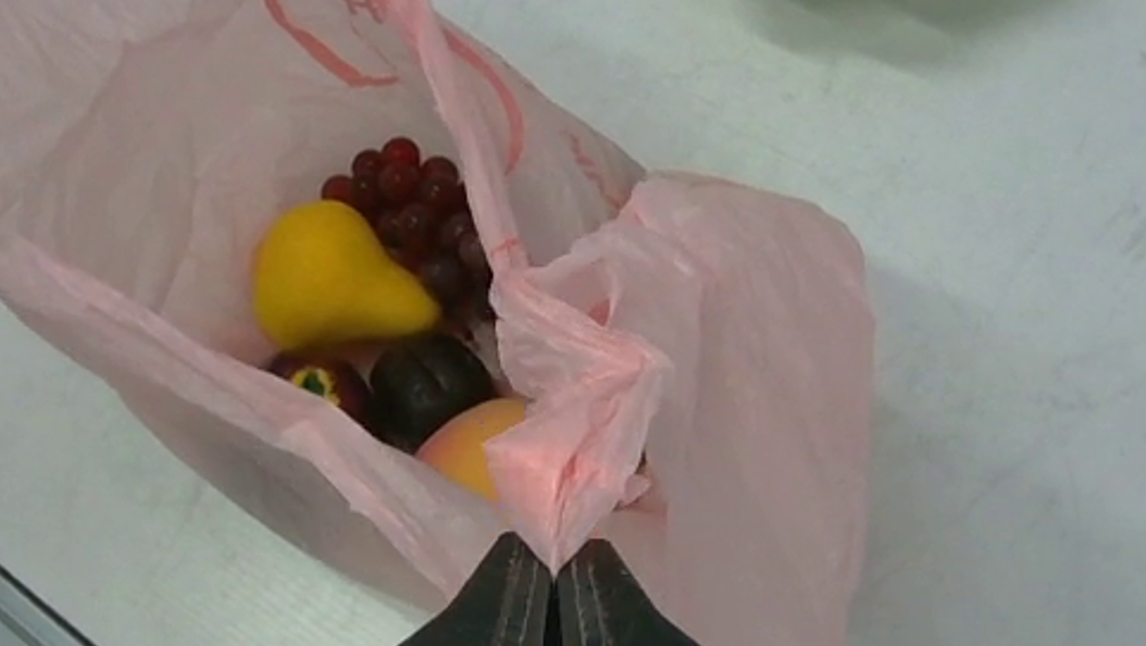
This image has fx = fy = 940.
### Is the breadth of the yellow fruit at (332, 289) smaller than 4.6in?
yes

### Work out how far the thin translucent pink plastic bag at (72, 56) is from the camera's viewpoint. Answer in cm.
Depth: 33.2cm.

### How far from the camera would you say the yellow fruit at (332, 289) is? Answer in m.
0.422m or so.

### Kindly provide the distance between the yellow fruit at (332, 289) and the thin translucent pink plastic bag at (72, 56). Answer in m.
They're about 0.136m apart.

